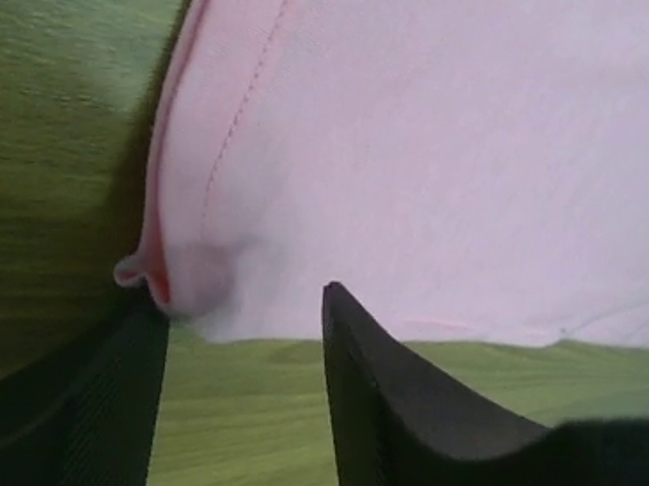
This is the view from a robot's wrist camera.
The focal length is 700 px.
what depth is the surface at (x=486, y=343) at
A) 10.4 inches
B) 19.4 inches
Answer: A
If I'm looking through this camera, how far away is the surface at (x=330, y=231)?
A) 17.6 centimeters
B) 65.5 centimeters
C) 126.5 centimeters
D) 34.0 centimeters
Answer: A
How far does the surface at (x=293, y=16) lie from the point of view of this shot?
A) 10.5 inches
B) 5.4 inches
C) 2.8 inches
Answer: B
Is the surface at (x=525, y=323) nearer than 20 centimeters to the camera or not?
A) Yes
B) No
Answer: B
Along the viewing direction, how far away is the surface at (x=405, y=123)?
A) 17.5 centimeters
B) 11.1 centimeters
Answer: A
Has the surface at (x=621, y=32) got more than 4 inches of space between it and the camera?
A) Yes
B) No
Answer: A
